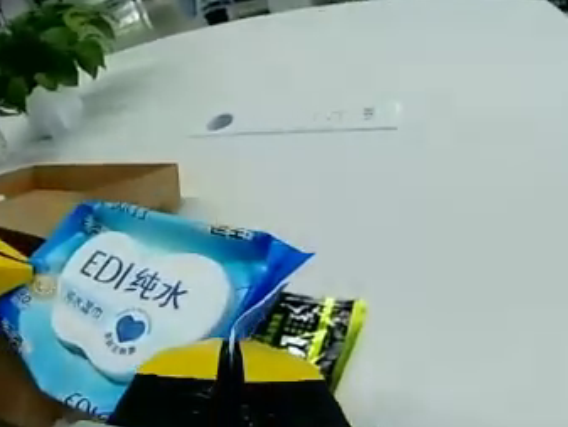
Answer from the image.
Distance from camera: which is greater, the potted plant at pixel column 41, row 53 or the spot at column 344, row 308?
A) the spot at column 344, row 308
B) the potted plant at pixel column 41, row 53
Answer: B
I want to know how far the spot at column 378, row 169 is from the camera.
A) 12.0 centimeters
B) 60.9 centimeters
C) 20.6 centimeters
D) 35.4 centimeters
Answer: D
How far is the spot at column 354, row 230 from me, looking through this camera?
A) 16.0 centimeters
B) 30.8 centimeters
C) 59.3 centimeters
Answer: B
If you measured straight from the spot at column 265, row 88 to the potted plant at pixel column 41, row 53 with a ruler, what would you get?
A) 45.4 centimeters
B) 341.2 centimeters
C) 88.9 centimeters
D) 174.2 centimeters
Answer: A
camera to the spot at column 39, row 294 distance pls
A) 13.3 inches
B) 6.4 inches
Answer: B
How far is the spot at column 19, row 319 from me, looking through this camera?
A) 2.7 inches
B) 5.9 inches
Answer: B
